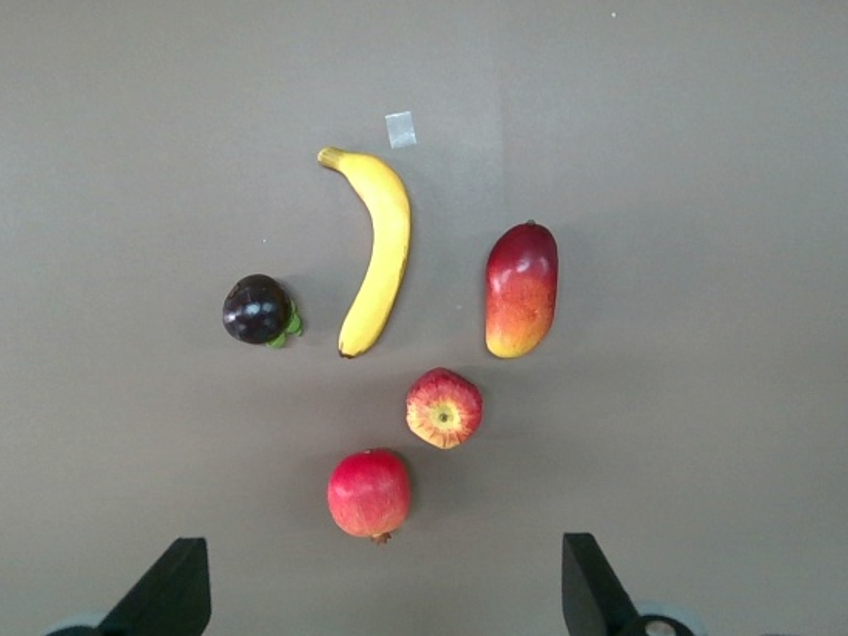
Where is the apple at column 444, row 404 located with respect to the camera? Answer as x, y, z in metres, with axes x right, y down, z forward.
0.015, 0.072, 0.527
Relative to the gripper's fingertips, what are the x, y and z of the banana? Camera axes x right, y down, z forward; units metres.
-0.031, -0.180, 0.361
